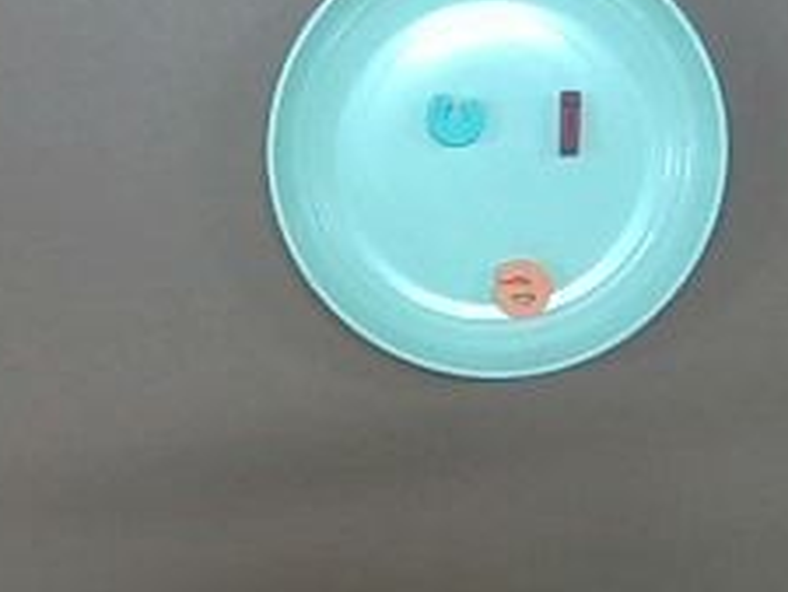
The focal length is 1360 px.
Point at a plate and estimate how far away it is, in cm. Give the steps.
Location: (499, 117)
Endpoints: (267, 150), (726, 150)
Span in pixels = 726 - 267 = 459 px
Actual span ≈ 19.7 cm
Distance = focal length * actual span / span in pixels = 1360 * 19.7 / 459 = 58.4 cm
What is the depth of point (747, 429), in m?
0.61
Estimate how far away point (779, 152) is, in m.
0.60
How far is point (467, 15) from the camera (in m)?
0.60
